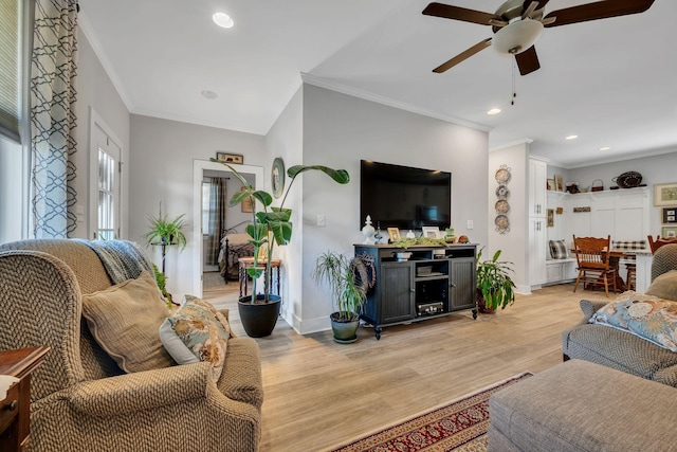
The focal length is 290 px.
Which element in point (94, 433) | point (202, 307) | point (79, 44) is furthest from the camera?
point (79, 44)

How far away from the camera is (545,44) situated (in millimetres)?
2484

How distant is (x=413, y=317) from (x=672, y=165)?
6.37m

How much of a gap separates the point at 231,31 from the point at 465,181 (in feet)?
11.2

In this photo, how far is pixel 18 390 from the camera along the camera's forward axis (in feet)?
2.41

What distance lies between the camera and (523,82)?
3107 mm

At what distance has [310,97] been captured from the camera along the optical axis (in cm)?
310

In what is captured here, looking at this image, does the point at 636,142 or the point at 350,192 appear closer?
the point at 350,192

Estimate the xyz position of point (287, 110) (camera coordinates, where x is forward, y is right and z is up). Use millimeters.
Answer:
(3600, -636, 1429)

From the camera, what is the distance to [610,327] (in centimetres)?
182

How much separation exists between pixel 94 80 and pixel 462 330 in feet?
14.4

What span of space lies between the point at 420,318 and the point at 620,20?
9.88 ft

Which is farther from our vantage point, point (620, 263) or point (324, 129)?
point (620, 263)

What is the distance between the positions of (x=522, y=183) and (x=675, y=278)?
3.46 metres

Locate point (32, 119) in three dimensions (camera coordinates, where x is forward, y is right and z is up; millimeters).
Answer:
(1650, -1740, 607)

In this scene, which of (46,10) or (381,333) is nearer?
(46,10)

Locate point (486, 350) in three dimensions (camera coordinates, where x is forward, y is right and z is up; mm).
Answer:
(2654, 1349, -1141)

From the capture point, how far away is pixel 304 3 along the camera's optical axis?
6.75 feet

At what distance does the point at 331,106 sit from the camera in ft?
10.5

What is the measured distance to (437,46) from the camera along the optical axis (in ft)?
8.27

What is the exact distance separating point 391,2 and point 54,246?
7.96 feet

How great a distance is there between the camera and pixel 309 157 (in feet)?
10.2

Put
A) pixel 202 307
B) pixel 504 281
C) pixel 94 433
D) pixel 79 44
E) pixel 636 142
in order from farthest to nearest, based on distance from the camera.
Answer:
pixel 636 142
pixel 504 281
pixel 79 44
pixel 202 307
pixel 94 433
